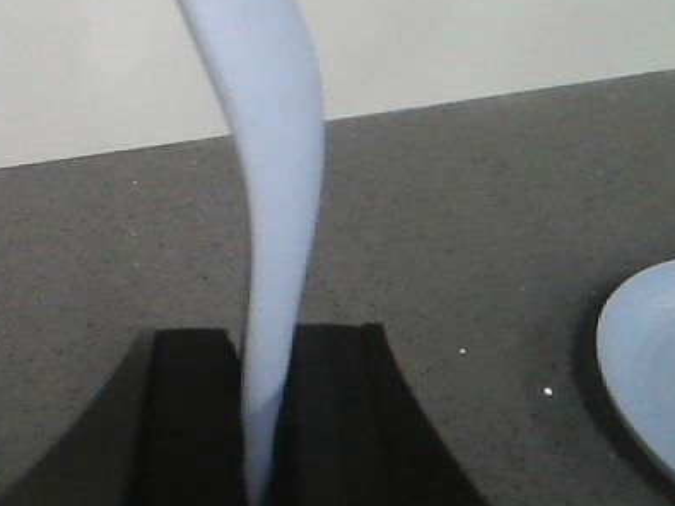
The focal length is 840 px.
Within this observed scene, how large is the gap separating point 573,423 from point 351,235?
0.680 ft

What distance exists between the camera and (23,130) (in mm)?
673

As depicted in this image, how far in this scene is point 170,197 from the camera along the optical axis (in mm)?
664

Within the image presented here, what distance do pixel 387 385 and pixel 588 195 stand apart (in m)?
0.621

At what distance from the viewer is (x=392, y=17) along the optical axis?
72.7 centimetres

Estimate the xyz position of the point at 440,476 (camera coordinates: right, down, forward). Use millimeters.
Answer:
(10, 23, 91)

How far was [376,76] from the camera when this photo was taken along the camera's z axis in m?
0.760

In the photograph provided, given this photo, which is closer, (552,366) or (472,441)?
(472,441)

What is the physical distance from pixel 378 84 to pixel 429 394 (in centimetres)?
33.8

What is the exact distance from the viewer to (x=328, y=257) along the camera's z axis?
24.33 inches

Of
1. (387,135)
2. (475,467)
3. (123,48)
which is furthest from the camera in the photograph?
(387,135)

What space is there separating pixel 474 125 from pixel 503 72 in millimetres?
73

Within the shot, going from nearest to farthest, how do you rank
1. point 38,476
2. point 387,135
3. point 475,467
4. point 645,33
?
point 38,476
point 475,467
point 387,135
point 645,33

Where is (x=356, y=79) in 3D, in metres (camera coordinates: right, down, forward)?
(0.018, -0.156, 0.754)

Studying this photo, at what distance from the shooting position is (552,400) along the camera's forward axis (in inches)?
20.80

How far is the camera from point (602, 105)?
80.9cm

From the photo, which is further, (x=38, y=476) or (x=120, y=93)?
(x=120, y=93)

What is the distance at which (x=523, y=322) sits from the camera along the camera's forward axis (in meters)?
0.579

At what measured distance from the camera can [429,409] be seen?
51.6 cm

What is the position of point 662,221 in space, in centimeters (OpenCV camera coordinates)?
(24.5, -2.6, 67.3)

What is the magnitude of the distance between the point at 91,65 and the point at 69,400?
11.34 inches
